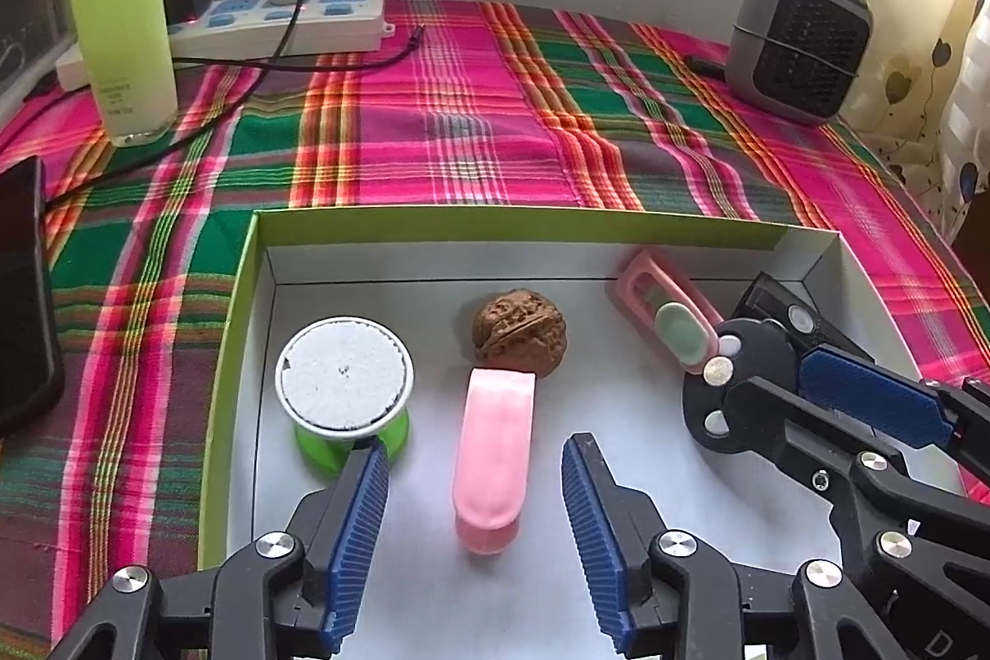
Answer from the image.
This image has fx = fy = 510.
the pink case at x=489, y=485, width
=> That'd be about 1.8 centimeters.
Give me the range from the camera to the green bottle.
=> Close to 15.6 centimeters.
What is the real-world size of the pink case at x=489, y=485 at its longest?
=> It's 4.9 centimeters long.
